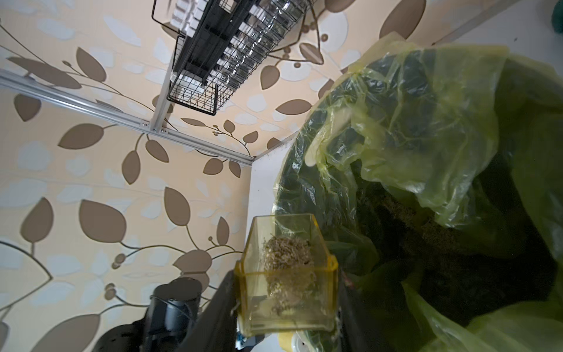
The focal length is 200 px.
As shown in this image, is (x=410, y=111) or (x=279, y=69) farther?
(x=279, y=69)

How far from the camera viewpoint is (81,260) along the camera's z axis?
0.58m

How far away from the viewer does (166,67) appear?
507 millimetres

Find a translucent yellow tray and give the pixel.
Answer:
(286,317)

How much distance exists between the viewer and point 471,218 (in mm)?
168

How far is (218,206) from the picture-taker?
85.0 cm

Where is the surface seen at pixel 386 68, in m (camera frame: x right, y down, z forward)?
(0.079, -0.077, 0.157)

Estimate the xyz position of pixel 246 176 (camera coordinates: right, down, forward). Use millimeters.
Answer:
(-194, 16, 963)

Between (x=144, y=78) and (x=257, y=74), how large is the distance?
324 millimetres

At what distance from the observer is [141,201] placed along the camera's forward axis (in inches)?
27.33

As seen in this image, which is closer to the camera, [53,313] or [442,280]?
[442,280]

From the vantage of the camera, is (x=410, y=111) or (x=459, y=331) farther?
(x=410, y=111)

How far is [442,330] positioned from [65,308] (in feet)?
2.83

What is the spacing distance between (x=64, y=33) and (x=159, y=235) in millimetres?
567

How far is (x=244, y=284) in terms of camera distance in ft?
0.27

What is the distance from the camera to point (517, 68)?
101mm

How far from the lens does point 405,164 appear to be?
0.14 m
